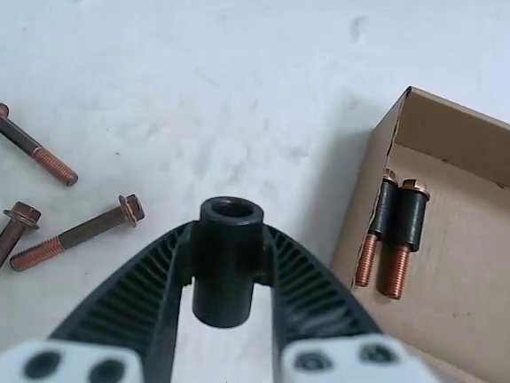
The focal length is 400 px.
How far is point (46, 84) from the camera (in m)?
0.275
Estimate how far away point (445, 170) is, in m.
0.294
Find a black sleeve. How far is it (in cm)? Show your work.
Location: (225, 267)
Opposite edges: (229, 196), (229, 327)
Span in pixels = 327 − 196 = 131 px
Actual span ≈ 4.2 cm
Distance = focal length × actual span ÷ span in pixels = 400 × 4.2 ÷ 131 = 12.8 cm
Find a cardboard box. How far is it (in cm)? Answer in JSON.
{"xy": [455, 129], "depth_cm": 26.9}
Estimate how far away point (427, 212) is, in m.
0.278
